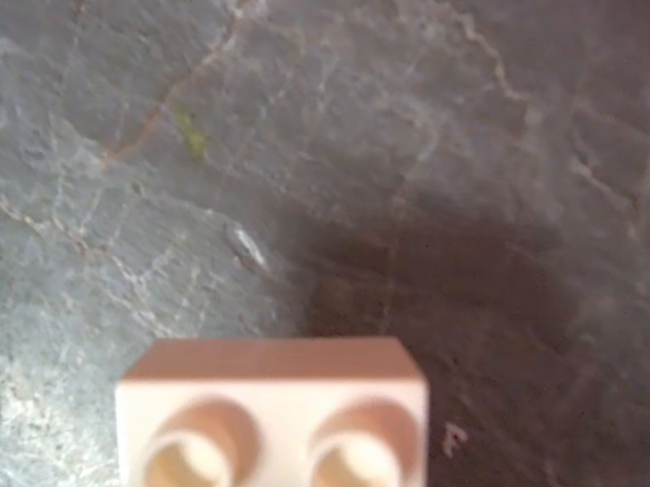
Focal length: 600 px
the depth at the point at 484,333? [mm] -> The point at 484,333 sits about 107 millimetres away.
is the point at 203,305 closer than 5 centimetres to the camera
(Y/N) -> N
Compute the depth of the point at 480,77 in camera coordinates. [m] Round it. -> 0.11 metres, roughly.
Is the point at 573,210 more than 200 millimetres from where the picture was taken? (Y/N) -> N
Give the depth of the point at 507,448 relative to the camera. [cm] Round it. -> 11 centimetres or so.
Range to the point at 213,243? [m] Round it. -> It's 0.11 metres away.
